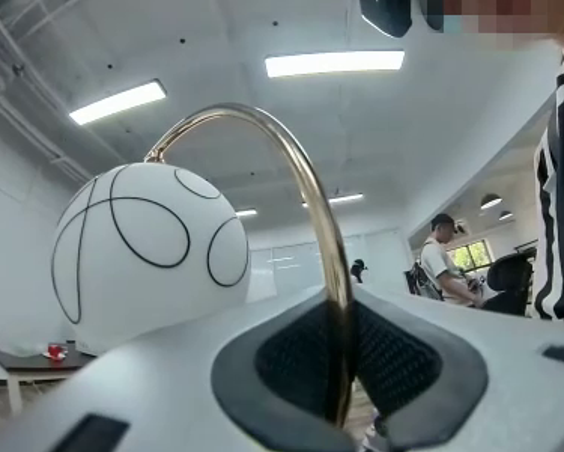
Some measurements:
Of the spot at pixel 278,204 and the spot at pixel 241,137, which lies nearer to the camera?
The spot at pixel 241,137

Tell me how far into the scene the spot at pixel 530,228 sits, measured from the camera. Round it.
Approximately 4.6 meters

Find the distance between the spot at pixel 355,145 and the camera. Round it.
Approximately 3.9 meters

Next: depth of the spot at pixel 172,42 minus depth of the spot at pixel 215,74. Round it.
Approximately -0.5 meters

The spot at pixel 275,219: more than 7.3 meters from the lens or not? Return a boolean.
False

